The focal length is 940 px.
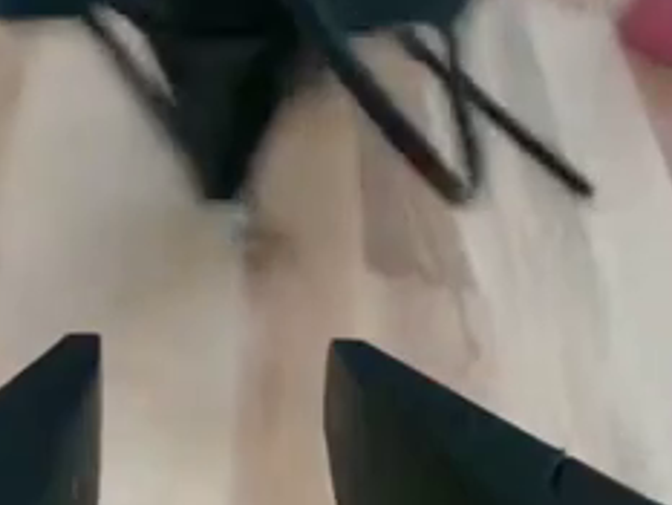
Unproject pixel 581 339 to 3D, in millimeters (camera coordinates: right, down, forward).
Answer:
(80, 29, 345)

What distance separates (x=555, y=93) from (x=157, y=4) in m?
0.222

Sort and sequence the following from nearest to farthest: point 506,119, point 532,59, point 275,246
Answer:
1. point 275,246
2. point 506,119
3. point 532,59

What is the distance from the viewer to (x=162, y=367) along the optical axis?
28.5cm

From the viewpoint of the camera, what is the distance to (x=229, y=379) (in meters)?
0.289

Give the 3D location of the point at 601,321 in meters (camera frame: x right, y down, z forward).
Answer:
(0.089, 0.023, 0.353)

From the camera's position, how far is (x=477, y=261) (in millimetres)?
353

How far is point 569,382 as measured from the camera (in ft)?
1.087

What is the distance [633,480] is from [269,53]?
0.562ft

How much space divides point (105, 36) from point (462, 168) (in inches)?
5.95

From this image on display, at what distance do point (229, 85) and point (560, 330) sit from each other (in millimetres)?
143

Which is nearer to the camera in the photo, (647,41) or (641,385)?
(641,385)

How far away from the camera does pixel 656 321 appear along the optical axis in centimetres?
36.1

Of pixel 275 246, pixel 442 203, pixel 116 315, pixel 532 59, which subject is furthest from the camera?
pixel 532 59

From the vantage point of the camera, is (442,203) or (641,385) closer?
(641,385)

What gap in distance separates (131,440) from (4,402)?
0.191m

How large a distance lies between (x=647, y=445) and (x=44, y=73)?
24.5 centimetres

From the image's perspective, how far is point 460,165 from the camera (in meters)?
0.384

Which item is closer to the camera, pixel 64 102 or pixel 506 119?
pixel 64 102

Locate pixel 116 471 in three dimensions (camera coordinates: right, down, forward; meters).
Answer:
(-0.061, 0.061, 0.258)

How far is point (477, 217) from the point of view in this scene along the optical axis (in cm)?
36.8

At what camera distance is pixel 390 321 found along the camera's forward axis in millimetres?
324

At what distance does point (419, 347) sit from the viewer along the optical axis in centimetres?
32.0
